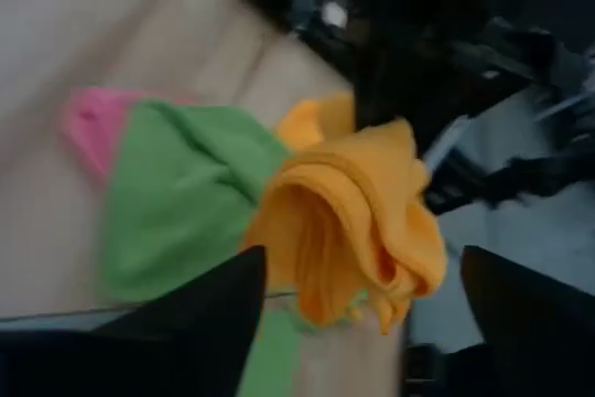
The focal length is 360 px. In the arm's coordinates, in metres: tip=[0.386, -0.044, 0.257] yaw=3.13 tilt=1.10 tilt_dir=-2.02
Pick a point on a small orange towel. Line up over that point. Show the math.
Small orange towel: at (348, 227)
Where the gripper would land: (141, 369)
Offset right in the picture: about 0.003 m
Offset up in the picture: about 0.019 m
Picture right, in the arm's axes = (cos(yaw), sin(yaw)) = (cos(3.13), sin(3.13)) = (-1.000, 0.012)
Picture up, in the arm's axes = (-sin(yaw), cos(yaw)) = (-0.012, -1.000)
Move = offset right * picture right + offset up * picture up = 0.003 * (-1.000, 0.012) + 0.019 * (-0.012, -1.000) = (-0.003, -0.019) m
Target = tip + move = (0.386, -0.044) + (-0.003, -0.019) = (0.383, -0.063) m
Length of the move = sqrt((-0.003)^2 + (-0.019)^2) = 0.019 m
Lined up before the move (within 0.02 m)? 0.019 < 0.02, so yes
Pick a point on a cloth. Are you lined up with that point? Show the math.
Cloth: at (201, 158)
Where the gripper would land: (141, 369)
Offset right in the picture: about -0.009 m, ignoring height (the point only appears right of the landing spot because of the viewpoint)
Offset up in the picture: about 0.179 m
Picture right, in the arm's axes = (cos(yaw), sin(yaw)) = (cos(3.13), sin(3.13)) = (-1.000, 0.012)
Picture up, in the arm's axes = (-sin(yaw), cos(yaw)) = (-0.012, -1.000)
Move = offset right * picture right + offset up * picture up = -0.009 * (-1.000, 0.012) + 0.179 * (-0.012, -1.000) = (0.007, -0.179) m
Target = tip + move = (0.386, -0.044) + (0.007, -0.179) = (0.393, -0.223) m
Length of the move = sqrt(0.007^2 + (-0.179)^2) = 0.179 m
Lined up (within 0.02 m)? 0.179 >= 0.02, so no
